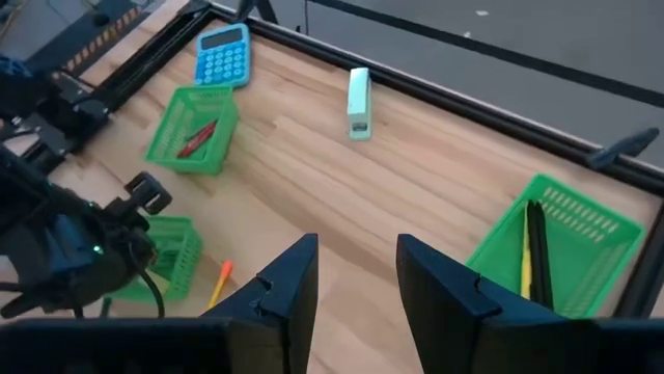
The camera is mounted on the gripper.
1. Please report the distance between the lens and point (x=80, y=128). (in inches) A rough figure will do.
25 inches
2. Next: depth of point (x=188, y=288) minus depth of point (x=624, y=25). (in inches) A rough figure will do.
-41 inches
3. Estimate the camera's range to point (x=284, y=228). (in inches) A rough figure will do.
19 inches
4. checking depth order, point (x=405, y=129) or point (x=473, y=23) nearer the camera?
point (x=405, y=129)
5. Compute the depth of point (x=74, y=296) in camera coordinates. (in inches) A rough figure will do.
11 inches
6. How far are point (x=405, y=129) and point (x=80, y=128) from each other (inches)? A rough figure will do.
24 inches
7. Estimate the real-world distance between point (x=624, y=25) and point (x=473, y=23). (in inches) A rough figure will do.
25 inches
